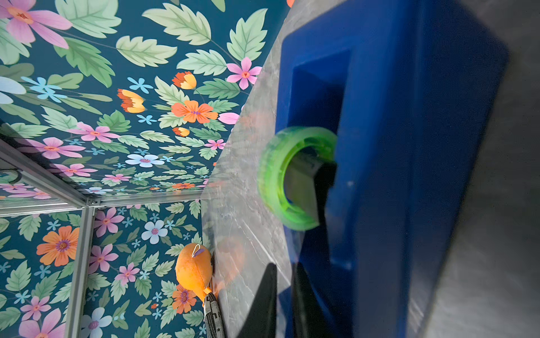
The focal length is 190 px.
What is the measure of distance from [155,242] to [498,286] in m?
0.95

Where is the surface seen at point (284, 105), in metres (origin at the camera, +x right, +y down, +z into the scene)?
(0.003, -0.024, 0.083)

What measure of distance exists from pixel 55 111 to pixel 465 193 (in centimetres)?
52.6

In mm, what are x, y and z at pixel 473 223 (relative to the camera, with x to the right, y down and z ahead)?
(84, 23, 81)

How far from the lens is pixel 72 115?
33.4 cm

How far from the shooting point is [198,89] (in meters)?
0.33

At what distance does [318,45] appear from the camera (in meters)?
0.07

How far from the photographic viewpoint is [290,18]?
0.21 m

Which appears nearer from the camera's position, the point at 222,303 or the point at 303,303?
the point at 303,303

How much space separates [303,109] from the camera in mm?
83

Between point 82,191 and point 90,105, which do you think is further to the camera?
point 82,191

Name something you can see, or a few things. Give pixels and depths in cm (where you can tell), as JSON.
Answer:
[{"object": "blue tape dispenser", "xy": [409, 146]}, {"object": "green tape roll", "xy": [271, 181], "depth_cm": 7.3}]

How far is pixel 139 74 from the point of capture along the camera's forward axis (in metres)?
0.28

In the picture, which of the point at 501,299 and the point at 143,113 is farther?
the point at 143,113

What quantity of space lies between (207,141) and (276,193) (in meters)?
0.46

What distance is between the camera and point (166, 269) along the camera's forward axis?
0.77 metres

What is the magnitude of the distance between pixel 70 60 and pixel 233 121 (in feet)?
0.82

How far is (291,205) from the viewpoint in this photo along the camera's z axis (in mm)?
75
